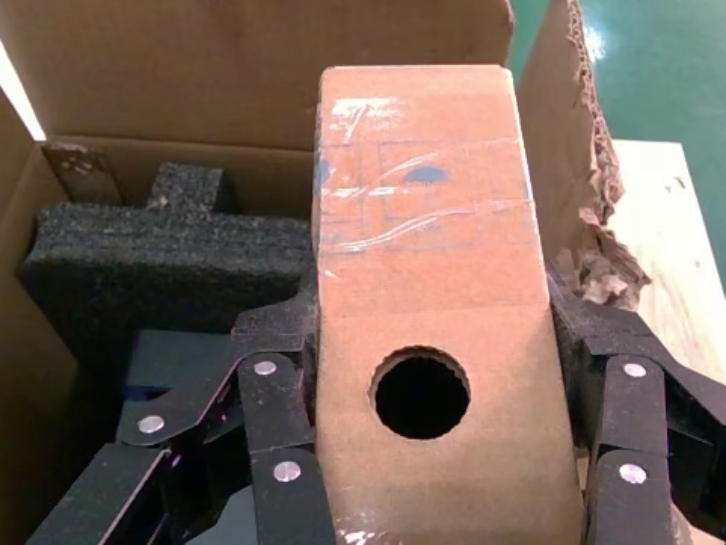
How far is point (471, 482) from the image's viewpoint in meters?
0.124

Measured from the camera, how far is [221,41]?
350 mm

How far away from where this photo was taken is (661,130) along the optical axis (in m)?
1.555

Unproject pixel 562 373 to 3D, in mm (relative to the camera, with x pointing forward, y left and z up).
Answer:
(136, -42, -21)

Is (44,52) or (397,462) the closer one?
(397,462)

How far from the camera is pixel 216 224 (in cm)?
40.5

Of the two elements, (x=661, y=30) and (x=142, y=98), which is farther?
(x=661, y=30)

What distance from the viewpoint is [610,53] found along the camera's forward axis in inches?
65.43

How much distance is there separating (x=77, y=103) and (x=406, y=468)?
35.1 cm

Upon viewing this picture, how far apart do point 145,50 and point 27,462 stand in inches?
10.08

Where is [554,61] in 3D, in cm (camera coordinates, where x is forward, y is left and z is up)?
(29.0, -8.6, 9.4)

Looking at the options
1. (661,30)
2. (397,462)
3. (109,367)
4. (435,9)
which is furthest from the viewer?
(661,30)

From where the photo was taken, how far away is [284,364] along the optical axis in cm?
11.6

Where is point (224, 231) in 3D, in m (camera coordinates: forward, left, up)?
(0.403, 0.084, 0.025)

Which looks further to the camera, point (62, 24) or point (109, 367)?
point (109, 367)

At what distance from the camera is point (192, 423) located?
10.5 centimetres

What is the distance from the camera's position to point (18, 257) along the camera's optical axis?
1.297 ft

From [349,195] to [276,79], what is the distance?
0.241m

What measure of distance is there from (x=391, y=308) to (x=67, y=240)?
302 mm

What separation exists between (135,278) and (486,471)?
0.316 meters

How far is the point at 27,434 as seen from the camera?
408 mm

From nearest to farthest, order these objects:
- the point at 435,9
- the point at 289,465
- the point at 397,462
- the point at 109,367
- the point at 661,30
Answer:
the point at 289,465
the point at 397,462
the point at 435,9
the point at 109,367
the point at 661,30

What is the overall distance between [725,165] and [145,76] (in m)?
1.510
